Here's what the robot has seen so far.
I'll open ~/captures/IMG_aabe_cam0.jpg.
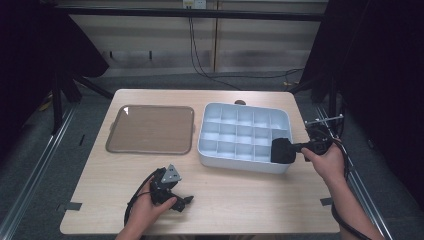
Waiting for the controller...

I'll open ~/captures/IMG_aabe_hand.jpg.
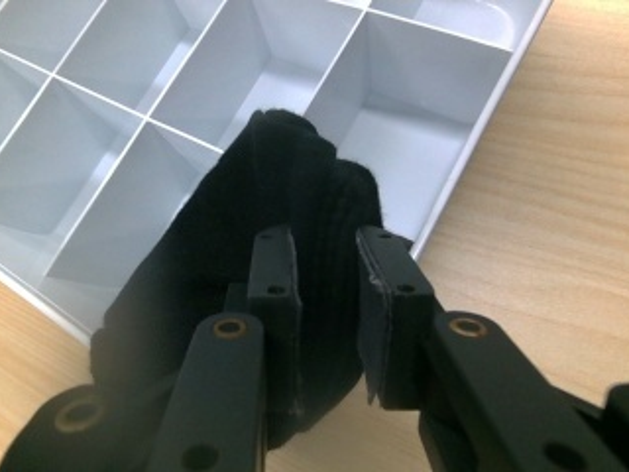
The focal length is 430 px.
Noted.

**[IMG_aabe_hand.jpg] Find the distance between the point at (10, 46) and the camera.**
about 22.5 cm

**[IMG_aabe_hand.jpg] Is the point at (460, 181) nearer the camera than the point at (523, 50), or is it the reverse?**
the point at (523, 50)

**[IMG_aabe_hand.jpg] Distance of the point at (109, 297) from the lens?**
about 18.2 cm

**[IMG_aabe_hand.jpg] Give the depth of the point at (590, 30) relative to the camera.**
about 21.6 cm

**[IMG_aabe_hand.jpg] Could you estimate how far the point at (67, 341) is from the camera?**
about 21.2 cm

